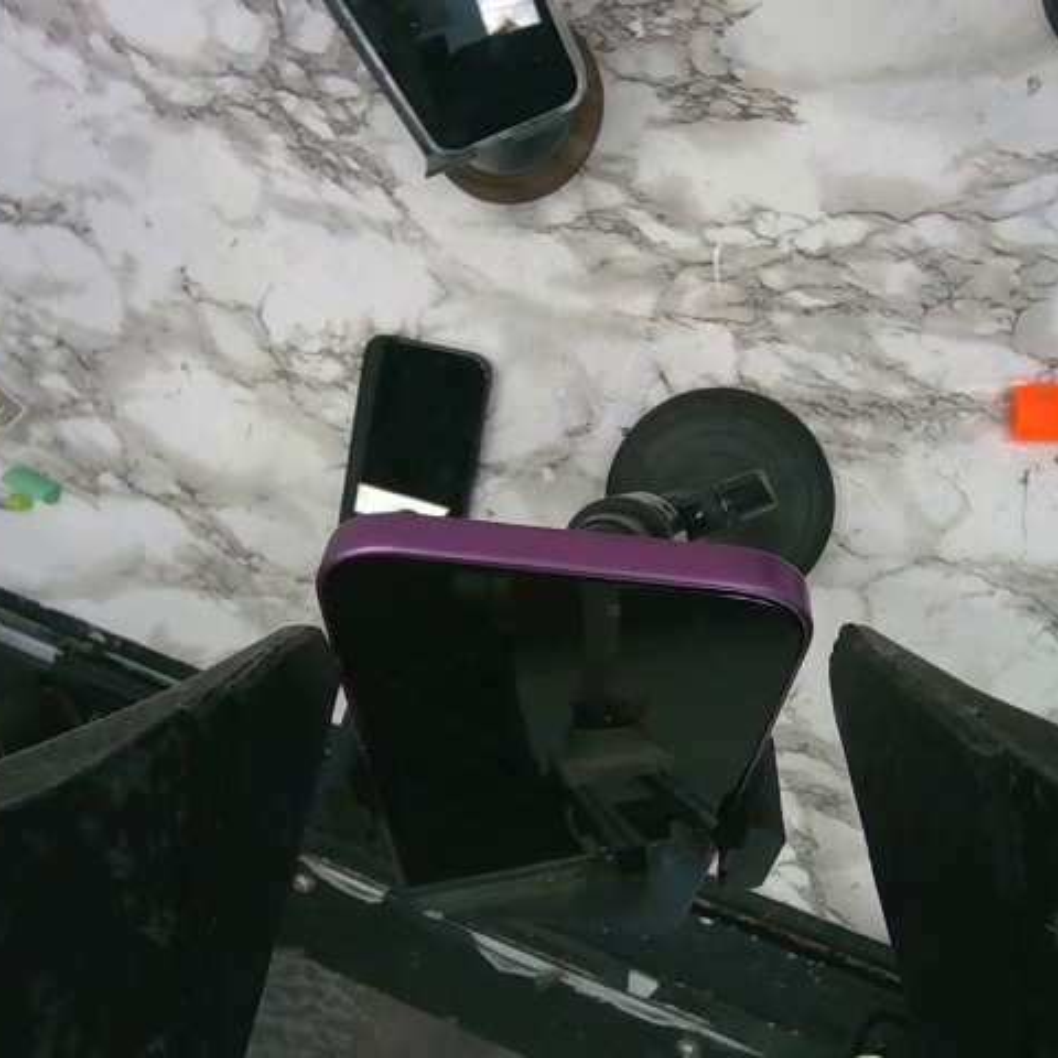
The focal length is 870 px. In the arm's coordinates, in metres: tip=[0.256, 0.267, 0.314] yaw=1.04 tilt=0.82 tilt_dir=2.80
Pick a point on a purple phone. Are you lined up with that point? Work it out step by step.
Purple phone: pixel (567, 695)
Spot straight below the gripper: (576, 648)
Error right in the image ≈ 0.002 m
Error up in the image ≈ -0.005 m
Image right, in the arm's axes = (cos(yaw), sin(yaw)) = (cos(1.04), sin(1.04)) = (0.506, 0.862)
Image up, in the arm's axes = (-sin(yaw), cos(yaw)) = (-0.862, 0.506)
Move = error right * image right + error up * image up = 0.002 * (0.506, 0.862) + (-0.005) * (-0.862, 0.506) = (0.005, -0.001) m
Goal = tip + move = (0.256, 0.267) + (0.005, -0.001) = (0.261, 0.266) m
Distance to move = sqrt(0.005^2 + (-0.001)^2) = 0.005 m
Lined up (within 0.02 m)? 0.005 < 0.02, so yes
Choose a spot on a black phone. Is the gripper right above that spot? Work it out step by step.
Black phone: pixel (419, 417)
Spot straight below the gripper: (576, 648)
Error right in the image ≈ -0.153 m
Error up in the image ≈ 0.061 m
Image right, in the arm's axes = (cos(yaw), sin(yaw)) = (cos(1.04), sin(1.04)) = (0.506, 0.862)
Image up, in the arm's axes = (-sin(yaw), cos(yaw)) = (-0.862, 0.506)
Move = error right * image right + error up * image up = -0.153 * (0.506, 0.862) + 0.061 * (-0.862, 0.506) = (-0.130, -0.101) m
Goal = tip + move = (0.256, 0.267) + (-0.130, -0.101) = (0.126, 0.166) m
Distance to move = sqrt((-0.130)^2 + (-0.101)^2) = 0.165 m
Lined up (within 0.02 m)? 0.165 >= 0.02, so no
